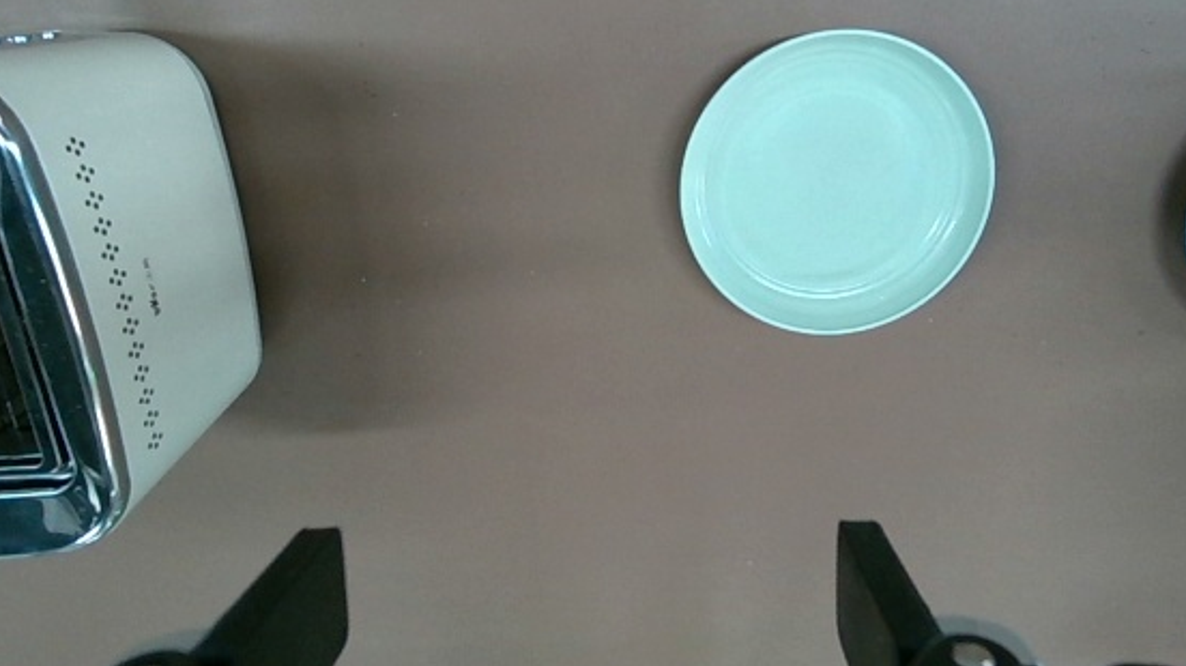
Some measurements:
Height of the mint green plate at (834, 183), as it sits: 0.015 m
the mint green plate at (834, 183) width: 0.201 m
